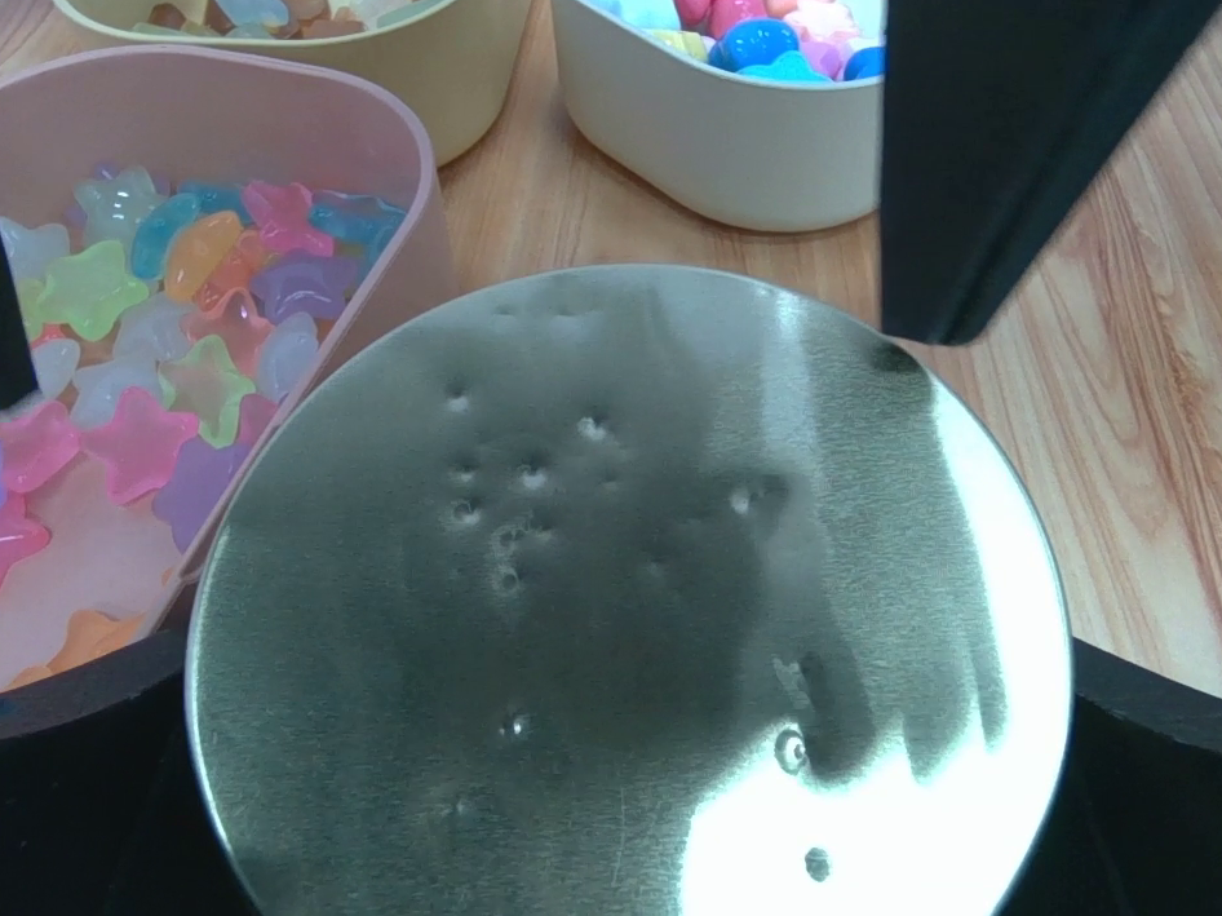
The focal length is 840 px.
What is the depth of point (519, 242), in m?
0.201
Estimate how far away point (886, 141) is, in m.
0.086
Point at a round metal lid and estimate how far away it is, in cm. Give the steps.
Position in the image: (629, 610)
Edge pixels: (198, 591), (1061, 591)
Apparent size = 1061 - 198 = 863 px
Actual size: about 8.0 cm
Depth = focal length * actual size / apparent size = 840 * 8.0 / 863 = 7.8 cm
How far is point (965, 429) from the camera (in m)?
0.085
